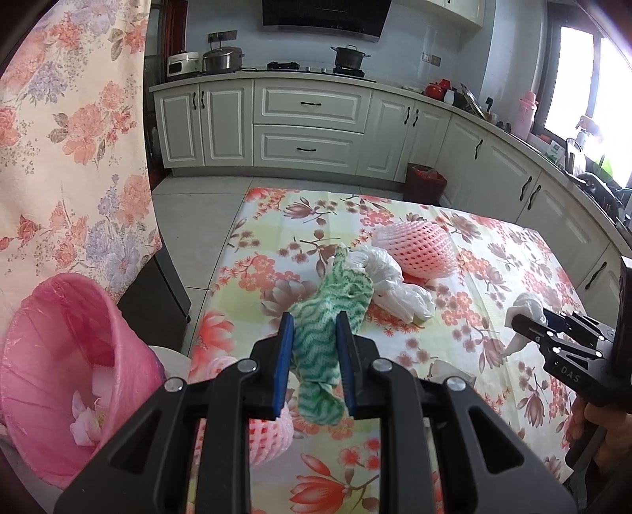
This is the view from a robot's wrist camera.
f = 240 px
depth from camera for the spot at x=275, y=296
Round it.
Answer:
Its depth is about 28 cm.
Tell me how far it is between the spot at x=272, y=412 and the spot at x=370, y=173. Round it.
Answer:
Straight line: 179 cm.
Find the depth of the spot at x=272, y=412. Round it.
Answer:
Maybe 6 cm.
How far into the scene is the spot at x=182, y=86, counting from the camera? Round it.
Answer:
114 cm, roughly.
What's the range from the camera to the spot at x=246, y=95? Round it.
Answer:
125 cm from the camera.
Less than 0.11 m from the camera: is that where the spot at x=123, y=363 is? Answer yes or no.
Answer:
no
